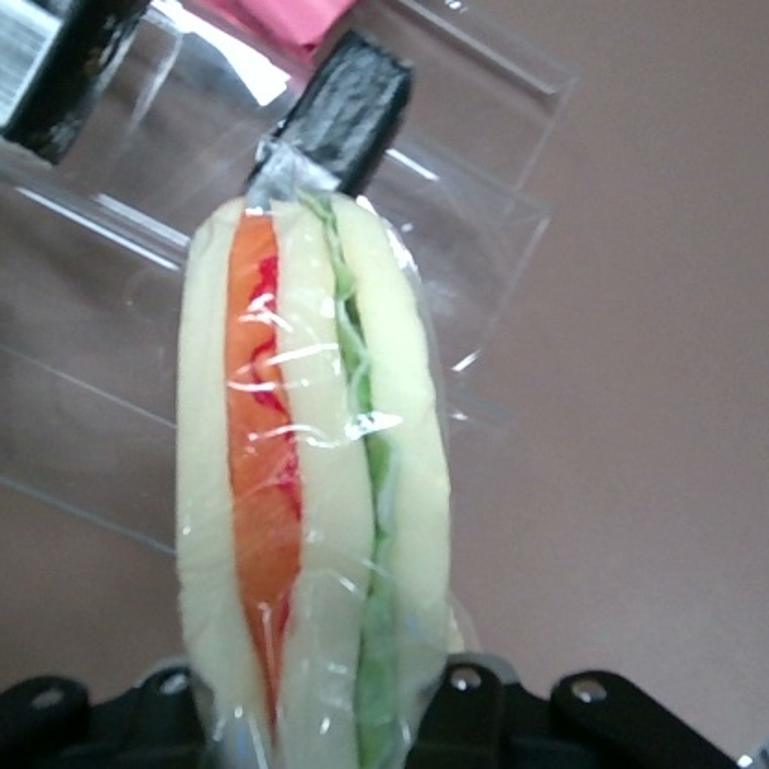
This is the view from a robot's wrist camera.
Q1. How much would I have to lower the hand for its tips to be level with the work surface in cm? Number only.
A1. 20.2

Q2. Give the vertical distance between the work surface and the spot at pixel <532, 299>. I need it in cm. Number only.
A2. 0.0

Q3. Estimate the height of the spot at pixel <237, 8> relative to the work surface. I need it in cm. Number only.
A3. 5.7

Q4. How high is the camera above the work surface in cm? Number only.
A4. 35.1

